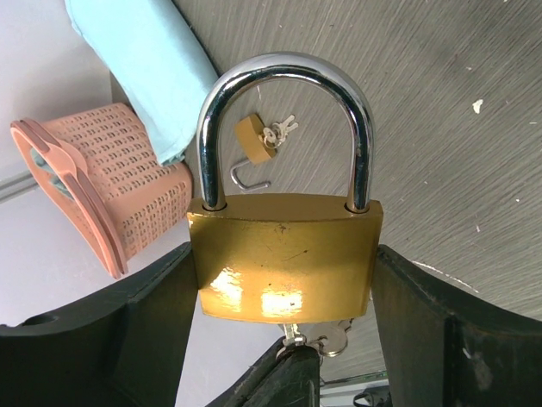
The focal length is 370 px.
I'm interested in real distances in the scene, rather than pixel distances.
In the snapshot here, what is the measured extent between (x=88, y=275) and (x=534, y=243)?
0.75 metres

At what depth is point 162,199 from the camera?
0.63 meters

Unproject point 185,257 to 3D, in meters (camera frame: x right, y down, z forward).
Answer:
(-0.029, 0.018, 0.128)

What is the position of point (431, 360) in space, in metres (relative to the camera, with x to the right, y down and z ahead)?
(0.037, 0.037, 0.084)

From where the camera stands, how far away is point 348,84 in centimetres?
10.2

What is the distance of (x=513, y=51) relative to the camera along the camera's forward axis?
0.745ft

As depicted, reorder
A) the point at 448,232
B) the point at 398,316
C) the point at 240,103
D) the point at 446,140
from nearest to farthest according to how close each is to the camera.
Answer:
the point at 398,316, the point at 446,140, the point at 448,232, the point at 240,103

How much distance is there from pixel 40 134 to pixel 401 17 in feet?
1.87

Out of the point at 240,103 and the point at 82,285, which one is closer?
the point at 240,103

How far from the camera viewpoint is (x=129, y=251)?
24.82 inches

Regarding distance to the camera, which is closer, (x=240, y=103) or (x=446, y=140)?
(x=446, y=140)

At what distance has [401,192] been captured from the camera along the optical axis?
0.35 meters

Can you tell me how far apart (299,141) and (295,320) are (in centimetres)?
30.0

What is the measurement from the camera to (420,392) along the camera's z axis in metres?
0.09

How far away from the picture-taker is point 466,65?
0.25 meters

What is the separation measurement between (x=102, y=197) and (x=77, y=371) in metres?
0.55

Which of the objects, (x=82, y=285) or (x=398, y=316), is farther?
(x=82, y=285)

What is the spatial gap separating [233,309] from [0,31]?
612 mm

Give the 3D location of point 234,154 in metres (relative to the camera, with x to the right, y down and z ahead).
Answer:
(-0.051, -0.069, 0.535)

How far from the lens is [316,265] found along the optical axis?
13.1 centimetres

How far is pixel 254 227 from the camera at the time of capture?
12.4cm

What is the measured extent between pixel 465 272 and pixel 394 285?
270 millimetres

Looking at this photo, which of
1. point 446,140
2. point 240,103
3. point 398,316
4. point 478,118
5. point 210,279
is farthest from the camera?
point 240,103
